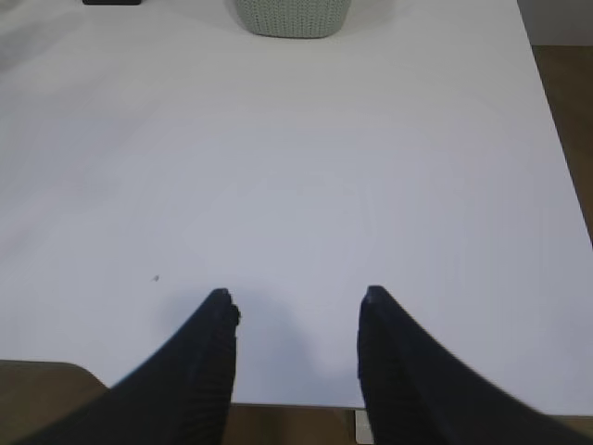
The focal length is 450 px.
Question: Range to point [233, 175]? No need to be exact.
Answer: 18 inches

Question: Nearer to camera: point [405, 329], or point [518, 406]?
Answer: point [518, 406]

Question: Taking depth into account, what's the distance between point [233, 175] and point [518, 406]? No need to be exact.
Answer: 16 inches

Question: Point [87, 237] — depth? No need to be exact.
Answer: 16 inches

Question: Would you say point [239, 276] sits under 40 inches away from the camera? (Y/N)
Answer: Y

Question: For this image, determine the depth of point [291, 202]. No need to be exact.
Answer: 17 inches

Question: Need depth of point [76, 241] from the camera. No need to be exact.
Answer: 16 inches

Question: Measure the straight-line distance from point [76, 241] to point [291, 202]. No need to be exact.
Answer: 8 inches

